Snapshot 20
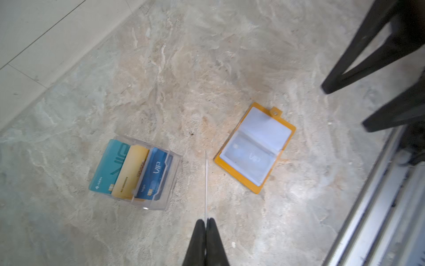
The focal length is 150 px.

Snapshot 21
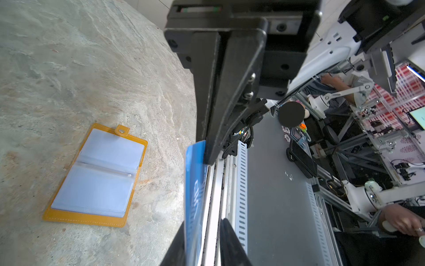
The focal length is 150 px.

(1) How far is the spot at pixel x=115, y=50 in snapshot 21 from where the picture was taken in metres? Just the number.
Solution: 0.398
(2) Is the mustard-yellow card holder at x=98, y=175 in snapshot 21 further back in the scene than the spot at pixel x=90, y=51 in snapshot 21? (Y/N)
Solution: N
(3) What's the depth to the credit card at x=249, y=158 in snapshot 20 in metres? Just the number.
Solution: 0.302
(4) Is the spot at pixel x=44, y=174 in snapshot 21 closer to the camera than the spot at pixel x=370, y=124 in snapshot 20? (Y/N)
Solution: N
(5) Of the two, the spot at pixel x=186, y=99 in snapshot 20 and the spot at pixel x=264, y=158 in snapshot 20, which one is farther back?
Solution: spot at pixel x=186, y=99 in snapshot 20
